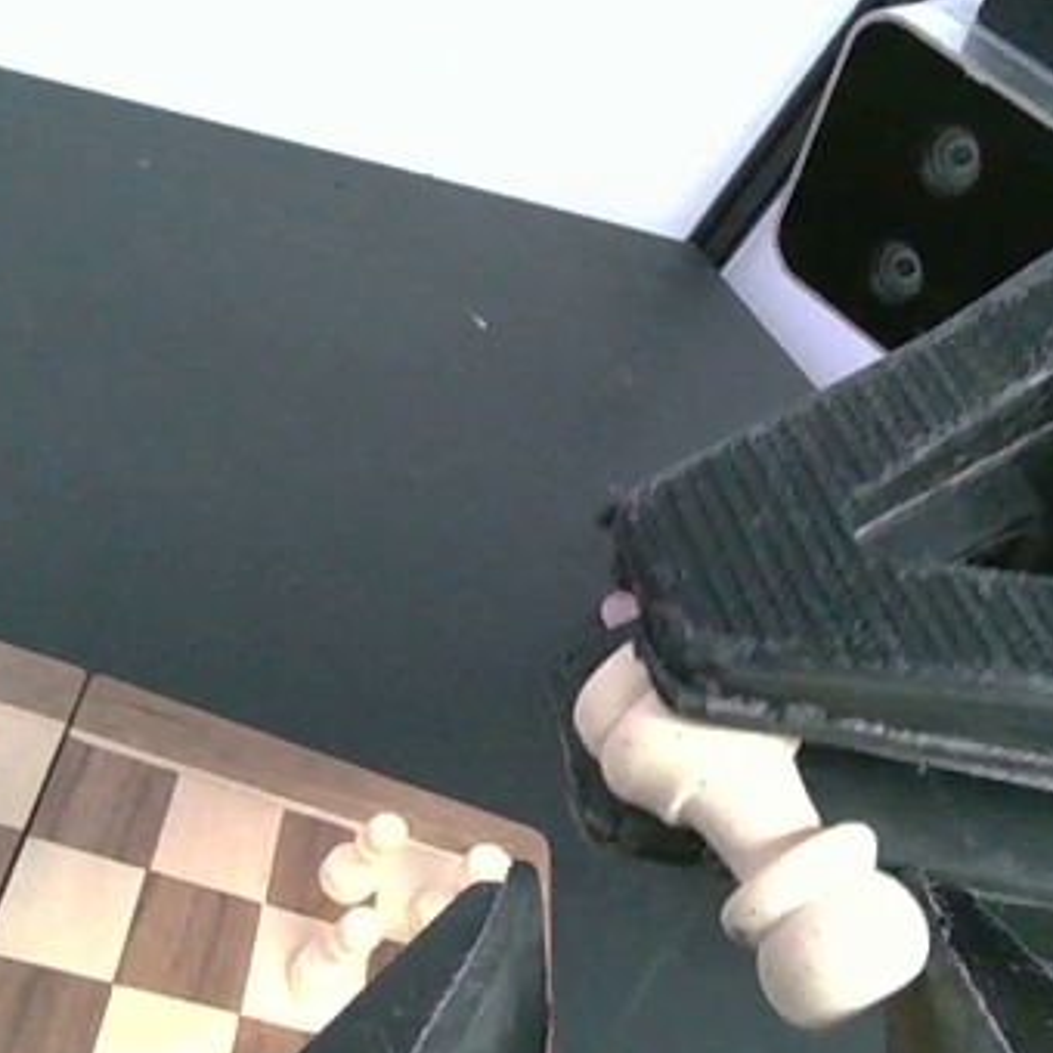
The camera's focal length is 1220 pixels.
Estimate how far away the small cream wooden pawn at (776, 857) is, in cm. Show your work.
Real span ≈ 2.8 cm
Opposite edges: (620, 649), (882, 998)
Apparent span = sqrt((882 - 620)^2 + (998 - 649)^2) = 436 px
Depth = focal length * real span / apparent span = 1220 * 2.8 / 436 = 7.8 cm
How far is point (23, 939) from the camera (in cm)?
26.7
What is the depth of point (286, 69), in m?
0.675
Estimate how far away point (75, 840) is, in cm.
29.0
